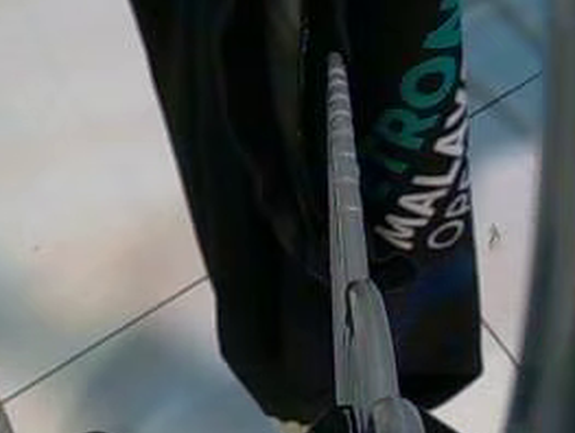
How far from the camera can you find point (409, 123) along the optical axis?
0.312 meters

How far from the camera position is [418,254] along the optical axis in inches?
13.80

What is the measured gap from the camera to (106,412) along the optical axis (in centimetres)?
84.0

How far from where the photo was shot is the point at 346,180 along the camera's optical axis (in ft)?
0.535

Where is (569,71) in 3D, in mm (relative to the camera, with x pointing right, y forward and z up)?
(18, 57, 9)

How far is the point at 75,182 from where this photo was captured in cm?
94.5

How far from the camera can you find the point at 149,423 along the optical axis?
0.832 meters

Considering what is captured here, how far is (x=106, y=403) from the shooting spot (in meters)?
0.843

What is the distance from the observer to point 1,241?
91.3 centimetres

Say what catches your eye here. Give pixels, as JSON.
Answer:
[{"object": "black garment", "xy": [256, 90]}]

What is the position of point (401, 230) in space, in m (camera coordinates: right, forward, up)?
(0.043, 0.342, -0.006)
